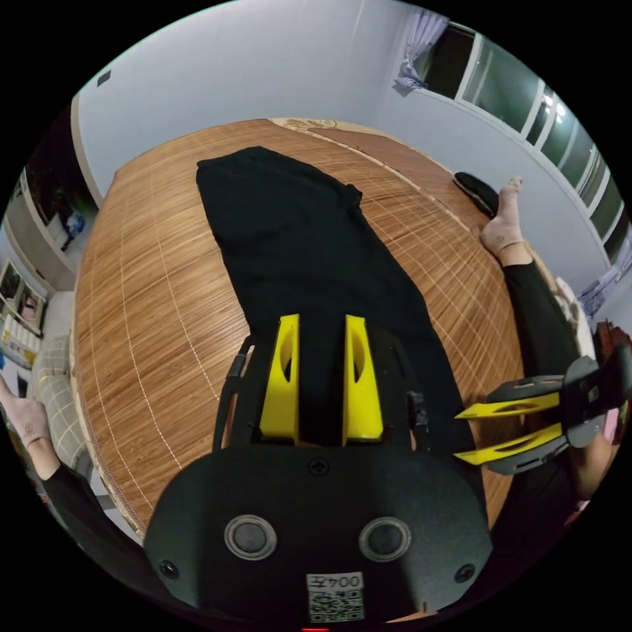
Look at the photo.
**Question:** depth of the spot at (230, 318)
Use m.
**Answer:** roughly 0.185 m

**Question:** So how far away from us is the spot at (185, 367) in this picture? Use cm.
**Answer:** roughly 15.5 cm

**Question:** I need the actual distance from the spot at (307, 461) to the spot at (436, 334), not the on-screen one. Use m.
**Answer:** roughly 0.219 m

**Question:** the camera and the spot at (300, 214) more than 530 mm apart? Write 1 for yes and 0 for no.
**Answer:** 0

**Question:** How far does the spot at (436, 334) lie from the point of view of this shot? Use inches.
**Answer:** roughly 8.0 in

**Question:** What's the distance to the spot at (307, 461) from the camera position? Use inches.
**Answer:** roughly 1.9 in

